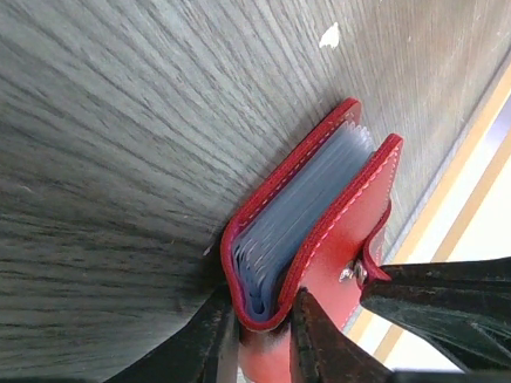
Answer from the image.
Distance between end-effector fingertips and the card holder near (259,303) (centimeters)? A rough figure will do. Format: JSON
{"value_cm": 2}
